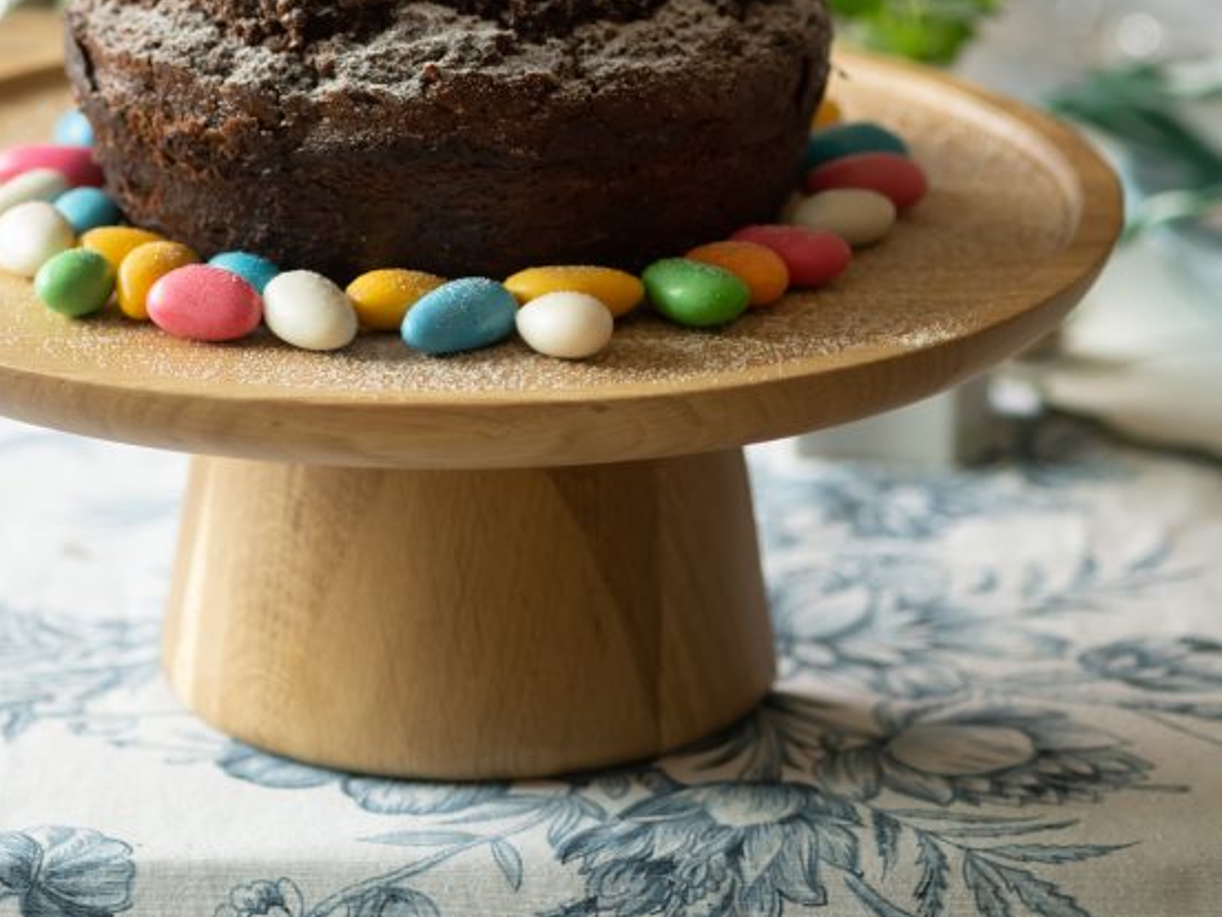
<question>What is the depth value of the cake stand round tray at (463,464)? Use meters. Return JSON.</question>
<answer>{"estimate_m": 0.926}</answer>
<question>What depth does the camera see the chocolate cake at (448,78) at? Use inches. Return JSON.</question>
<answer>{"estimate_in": 38.4}</answer>
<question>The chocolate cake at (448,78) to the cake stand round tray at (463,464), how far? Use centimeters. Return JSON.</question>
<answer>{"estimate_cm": 9.2}</answer>
